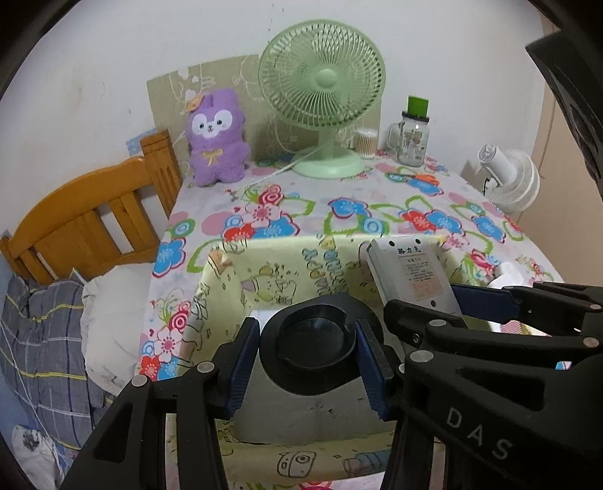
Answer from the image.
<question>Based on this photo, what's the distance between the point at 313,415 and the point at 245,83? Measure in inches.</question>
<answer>About 23.9 inches</answer>
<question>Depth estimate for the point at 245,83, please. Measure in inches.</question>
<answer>About 15.8 inches</answer>
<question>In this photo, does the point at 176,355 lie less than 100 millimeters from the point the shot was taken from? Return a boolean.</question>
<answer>False</answer>
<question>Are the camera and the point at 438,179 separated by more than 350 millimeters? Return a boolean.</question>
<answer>True</answer>
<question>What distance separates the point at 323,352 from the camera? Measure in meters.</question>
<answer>About 0.108 meters</answer>
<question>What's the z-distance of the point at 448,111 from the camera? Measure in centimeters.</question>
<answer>About 53.9 centimeters</answer>
